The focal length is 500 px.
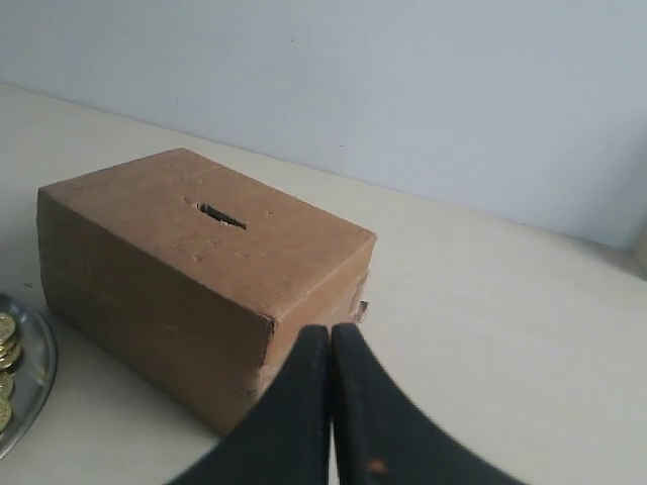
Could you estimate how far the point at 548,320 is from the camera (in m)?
0.493

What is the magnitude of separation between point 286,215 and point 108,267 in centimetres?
12.1

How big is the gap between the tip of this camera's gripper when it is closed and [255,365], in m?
0.163

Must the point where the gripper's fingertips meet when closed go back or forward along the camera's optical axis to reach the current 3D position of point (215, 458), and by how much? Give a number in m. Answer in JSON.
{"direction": "back", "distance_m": 0.052}

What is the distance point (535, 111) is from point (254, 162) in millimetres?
373

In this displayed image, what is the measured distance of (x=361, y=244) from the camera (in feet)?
1.120

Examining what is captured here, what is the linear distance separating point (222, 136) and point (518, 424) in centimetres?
55.2

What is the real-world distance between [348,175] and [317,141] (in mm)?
65

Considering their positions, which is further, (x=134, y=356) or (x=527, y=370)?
(x=527, y=370)

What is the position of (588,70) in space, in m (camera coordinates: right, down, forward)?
(0.309, -0.177, 0.581)

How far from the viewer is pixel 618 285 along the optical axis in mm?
582

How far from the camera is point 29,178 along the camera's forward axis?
551 millimetres

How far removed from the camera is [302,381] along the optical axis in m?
0.089

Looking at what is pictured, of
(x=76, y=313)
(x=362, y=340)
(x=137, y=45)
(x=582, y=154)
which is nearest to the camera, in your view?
(x=362, y=340)

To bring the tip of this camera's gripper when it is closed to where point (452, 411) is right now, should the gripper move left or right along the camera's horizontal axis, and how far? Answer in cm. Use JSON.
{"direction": "right", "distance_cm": 9.4}

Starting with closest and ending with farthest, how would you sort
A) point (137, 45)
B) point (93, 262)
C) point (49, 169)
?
point (93, 262), point (49, 169), point (137, 45)

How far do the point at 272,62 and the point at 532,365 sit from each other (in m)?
0.486

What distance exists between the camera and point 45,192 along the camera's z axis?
1.075 ft

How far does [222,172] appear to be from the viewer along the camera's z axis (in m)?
0.405

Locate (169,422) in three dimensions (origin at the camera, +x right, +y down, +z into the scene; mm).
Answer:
(-96, 126, 317)

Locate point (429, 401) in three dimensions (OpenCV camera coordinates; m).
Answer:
(0.080, 0.133, 0.371)

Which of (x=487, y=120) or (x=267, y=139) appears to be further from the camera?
(x=267, y=139)

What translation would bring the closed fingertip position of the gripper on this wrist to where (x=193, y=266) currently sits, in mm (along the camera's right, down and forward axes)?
(-75, -9, 166)

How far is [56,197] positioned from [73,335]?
107 millimetres

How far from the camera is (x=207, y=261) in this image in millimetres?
292

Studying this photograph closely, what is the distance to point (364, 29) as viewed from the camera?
62.5cm

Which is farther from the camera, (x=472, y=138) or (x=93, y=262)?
(x=472, y=138)
